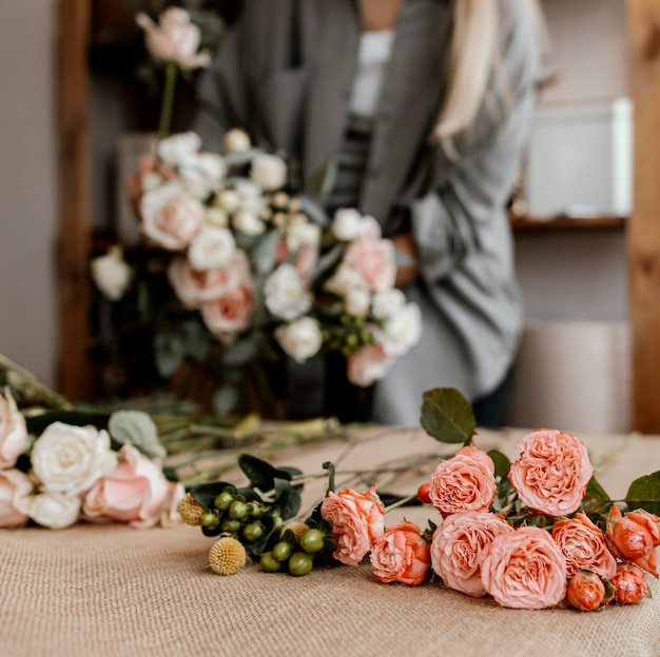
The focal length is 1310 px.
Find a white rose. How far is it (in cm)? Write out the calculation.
Pixel: (72, 457)
Edge pixels: (32, 463), (113, 452)
Apparent size = √((113 − 32)² + (463 − 452)²) = 82 px
Physical size ≈ 5.6 cm
Depth = focal length × physical size / apparent size = 1310 × 5.6 / 82 = 89.5 cm
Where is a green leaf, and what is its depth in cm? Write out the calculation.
Pixel: (447, 415)
Edge pixels: (427, 391), (469, 440)
Apparent size = √((469 − 427)² + (440 − 391)²) = 65 px
Physical size ≈ 4.2 cm
Depth = focal length × physical size / apparent size = 1310 × 4.2 / 65 = 84.6 cm
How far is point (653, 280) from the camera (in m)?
2.183
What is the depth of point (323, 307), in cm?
157.8
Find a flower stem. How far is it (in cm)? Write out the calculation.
Pixel: (168, 101)
Edge pixels: (162, 138), (172, 64)
Apparent size = √((172 − 162)² + (138 − 64)²) = 75 px
Physical size ≈ 11.6 cm
Depth = focal length × physical size / apparent size = 1310 × 11.6 / 75 = 202.6 cm
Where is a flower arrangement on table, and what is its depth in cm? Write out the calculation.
Pixel: (259, 266)
Edge pixels: (139, 181), (392, 361)
Apparent size = √((392 − 139)² + (361 − 181)²) = 310 px
Physical size ≈ 37.2 cm
Depth = focal length × physical size / apparent size = 1310 × 37.2 / 310 = 157.2 cm
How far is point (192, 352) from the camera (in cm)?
166.6
